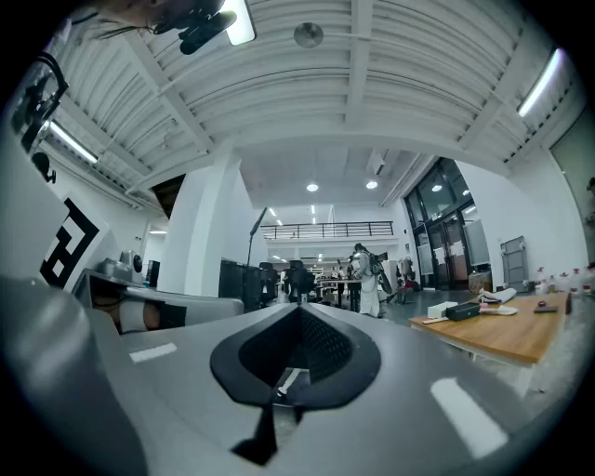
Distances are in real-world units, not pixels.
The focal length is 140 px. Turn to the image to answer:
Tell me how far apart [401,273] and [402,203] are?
10.960 feet

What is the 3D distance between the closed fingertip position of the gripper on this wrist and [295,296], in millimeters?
2457

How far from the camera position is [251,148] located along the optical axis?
150.5cm

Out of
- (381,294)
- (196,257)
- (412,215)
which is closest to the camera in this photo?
(196,257)

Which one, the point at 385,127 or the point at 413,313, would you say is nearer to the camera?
the point at 385,127

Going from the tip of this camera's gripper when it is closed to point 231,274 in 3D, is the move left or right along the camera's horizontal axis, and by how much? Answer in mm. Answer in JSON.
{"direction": "left", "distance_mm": 875}

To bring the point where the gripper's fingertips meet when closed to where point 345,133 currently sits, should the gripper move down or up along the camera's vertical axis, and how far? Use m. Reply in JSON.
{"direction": "up", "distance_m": 1.175}

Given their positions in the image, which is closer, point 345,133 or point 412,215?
point 345,133

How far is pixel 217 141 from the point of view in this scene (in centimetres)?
154.9

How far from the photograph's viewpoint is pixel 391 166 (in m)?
4.992

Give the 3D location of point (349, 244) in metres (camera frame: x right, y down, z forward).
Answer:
(2.362, 0.511, 6.596)

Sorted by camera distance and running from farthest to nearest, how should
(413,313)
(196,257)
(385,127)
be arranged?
(413,313) > (385,127) > (196,257)

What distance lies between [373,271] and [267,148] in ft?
8.812

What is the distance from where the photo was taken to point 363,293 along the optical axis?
8.051ft

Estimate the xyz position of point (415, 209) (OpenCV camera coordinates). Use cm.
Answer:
(514.6, -111.8, 521.9)

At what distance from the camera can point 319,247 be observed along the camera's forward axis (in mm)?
6886

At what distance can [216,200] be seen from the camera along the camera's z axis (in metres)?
1.208

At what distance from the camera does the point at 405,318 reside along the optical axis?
77.14 inches

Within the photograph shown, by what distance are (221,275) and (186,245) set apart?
2.141 ft

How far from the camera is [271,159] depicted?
5519 millimetres

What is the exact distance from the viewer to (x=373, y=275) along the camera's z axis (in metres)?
2.447

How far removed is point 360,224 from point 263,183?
5.493 m

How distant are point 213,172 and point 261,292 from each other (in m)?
2.342

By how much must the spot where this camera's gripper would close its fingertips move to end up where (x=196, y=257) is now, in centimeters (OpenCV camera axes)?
(-89.4, 14.3, 93.7)

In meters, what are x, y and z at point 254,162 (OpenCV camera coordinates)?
(-2.054, -3.208, 5.638)

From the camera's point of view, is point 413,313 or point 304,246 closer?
point 413,313

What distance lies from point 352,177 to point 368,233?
9.727 ft
